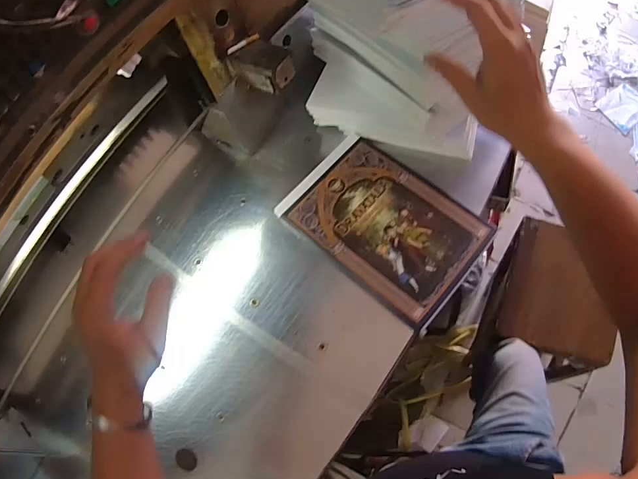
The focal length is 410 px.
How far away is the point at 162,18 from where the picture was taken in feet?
1.551

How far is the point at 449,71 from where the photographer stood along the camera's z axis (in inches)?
13.21

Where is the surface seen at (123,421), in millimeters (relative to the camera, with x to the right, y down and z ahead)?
(-177, 171, 317)

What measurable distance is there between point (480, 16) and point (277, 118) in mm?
528

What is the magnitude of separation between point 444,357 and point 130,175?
42.42 inches

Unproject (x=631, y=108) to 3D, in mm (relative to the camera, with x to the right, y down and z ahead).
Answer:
(1384, -531, 1342)

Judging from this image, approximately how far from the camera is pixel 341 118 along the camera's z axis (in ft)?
2.343

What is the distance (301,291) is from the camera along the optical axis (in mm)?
658

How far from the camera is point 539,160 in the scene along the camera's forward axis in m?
0.323

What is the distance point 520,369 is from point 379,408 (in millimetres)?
676

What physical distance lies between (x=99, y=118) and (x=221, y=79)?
0.729 feet

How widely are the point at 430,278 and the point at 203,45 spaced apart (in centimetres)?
51.7

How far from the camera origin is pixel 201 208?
0.893m

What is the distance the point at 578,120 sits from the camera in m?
1.438

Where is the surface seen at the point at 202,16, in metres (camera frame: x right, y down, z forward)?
(-0.182, -0.337, 0.541)

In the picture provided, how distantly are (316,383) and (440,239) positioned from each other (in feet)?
2.192

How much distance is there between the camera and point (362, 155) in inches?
27.39

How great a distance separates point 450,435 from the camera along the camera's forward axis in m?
1.139
